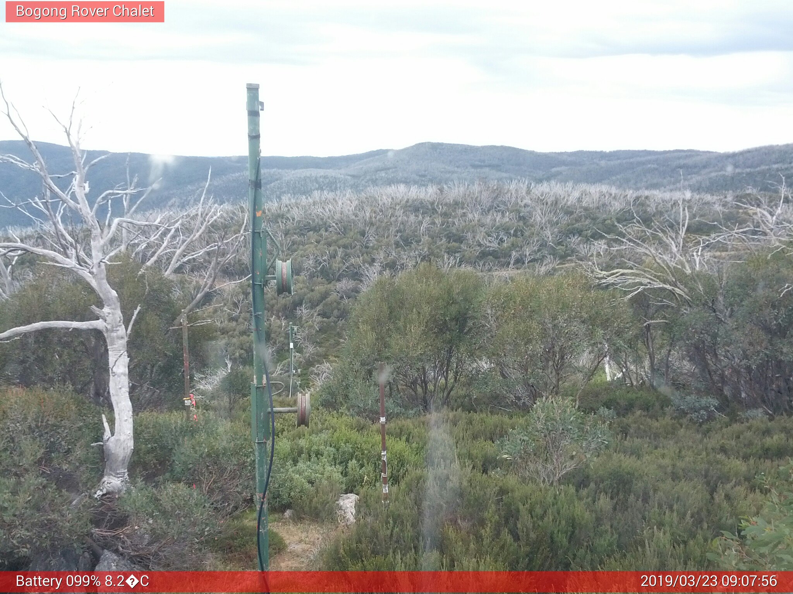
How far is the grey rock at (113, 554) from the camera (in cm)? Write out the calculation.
Edge pixels: (101, 554), (136, 569)
Actual size ≈ 37.3 cm
Apparent size = √((136 - 101)² + (569 - 554)²) = 38 px
Focal length ≈ 600 px
Distance from the camera = focal length × actual size / apparent size = 600 × 37.3 / 38 = 588.9 cm
